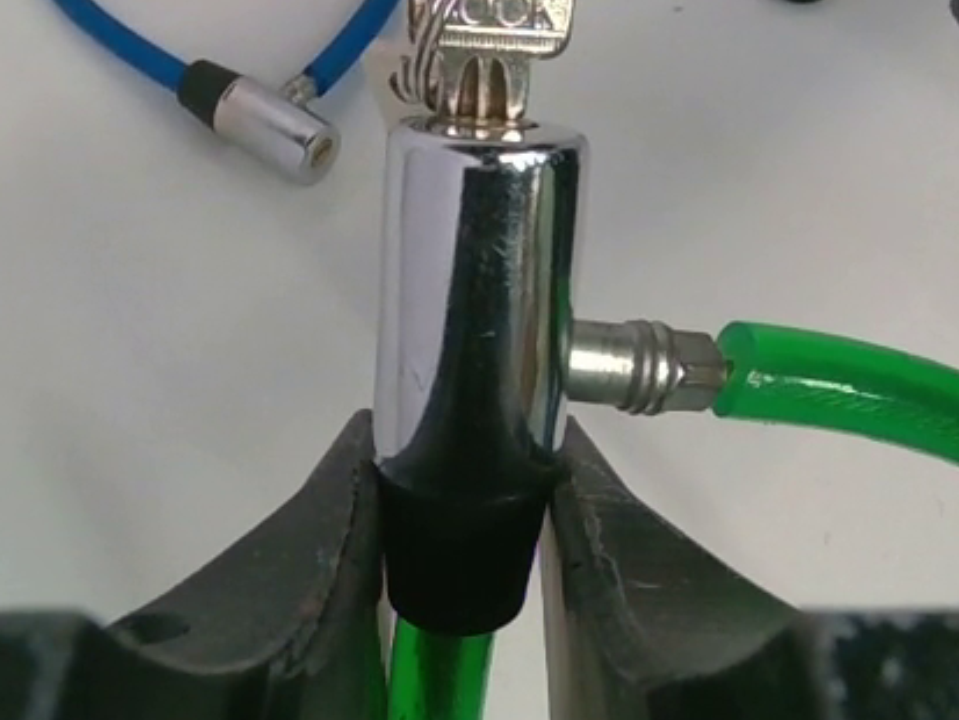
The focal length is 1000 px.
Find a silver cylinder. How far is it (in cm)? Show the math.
Pixel: (484, 184)
Edge pixels: (463, 500), (488, 131)
Span in the image = √((488 − 463)² + (500 − 131)²) = 370 px
Physical span ≈ 4.0 cm
Depth = focal length × physical span ÷ span in the image = 1000 × 4.0 ÷ 370 = 10.8 cm
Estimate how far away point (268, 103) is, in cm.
35.5
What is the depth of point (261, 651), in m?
0.067
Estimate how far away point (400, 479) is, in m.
0.113
